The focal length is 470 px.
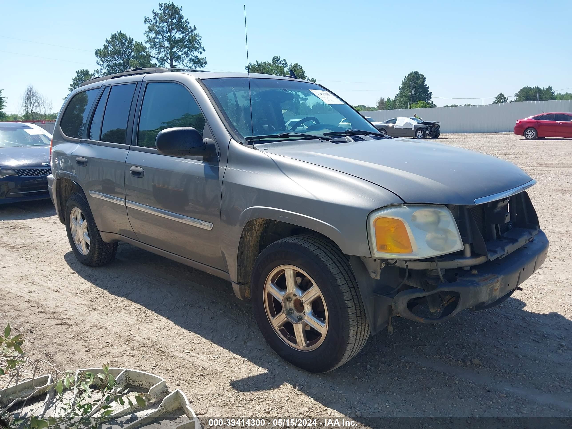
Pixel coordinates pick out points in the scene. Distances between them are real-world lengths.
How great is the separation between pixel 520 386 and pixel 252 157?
216 centimetres

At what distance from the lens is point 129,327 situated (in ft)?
12.0

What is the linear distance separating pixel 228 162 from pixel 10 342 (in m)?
1.66

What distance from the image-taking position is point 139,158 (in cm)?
393

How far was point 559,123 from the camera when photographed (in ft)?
74.6

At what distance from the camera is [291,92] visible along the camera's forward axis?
4020 mm

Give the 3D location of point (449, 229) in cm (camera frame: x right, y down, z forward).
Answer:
(88, 8, 253)

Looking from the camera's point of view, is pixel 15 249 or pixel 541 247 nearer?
pixel 541 247

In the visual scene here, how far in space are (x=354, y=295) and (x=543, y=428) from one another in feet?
3.83

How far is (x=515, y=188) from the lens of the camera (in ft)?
9.69

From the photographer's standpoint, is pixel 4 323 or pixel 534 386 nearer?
pixel 534 386

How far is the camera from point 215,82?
12.1ft

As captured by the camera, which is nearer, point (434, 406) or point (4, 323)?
point (434, 406)

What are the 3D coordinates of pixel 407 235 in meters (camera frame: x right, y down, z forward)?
(0.64, 0.11, 2.46)

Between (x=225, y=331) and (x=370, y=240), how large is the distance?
5.22 feet

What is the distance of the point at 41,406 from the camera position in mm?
2609

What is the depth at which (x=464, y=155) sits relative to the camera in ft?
11.0

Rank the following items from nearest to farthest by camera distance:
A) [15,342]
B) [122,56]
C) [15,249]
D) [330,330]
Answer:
[15,342]
[330,330]
[15,249]
[122,56]

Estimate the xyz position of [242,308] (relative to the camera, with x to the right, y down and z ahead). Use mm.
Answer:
(-363, 788, 3943)

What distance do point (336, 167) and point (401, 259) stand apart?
26.8 inches

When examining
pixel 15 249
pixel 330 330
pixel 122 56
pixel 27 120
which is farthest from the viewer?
pixel 122 56

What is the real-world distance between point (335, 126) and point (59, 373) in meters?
2.71

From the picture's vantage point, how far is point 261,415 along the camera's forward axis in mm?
2572
